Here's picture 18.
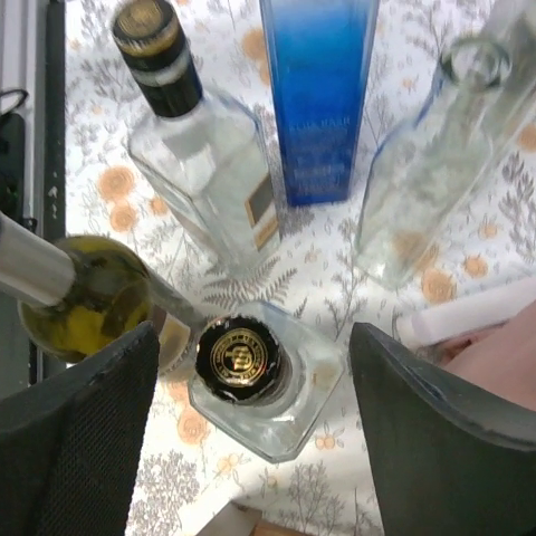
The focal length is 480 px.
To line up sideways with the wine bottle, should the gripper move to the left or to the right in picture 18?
Left
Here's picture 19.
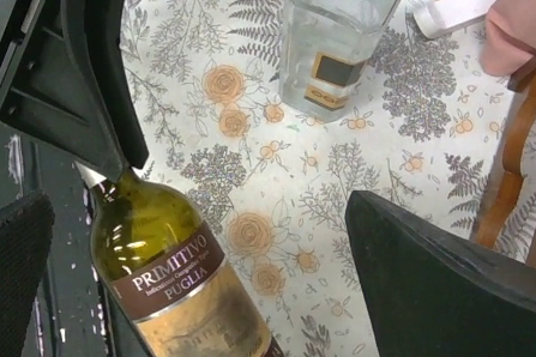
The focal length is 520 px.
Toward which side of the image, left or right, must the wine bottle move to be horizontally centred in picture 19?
Right
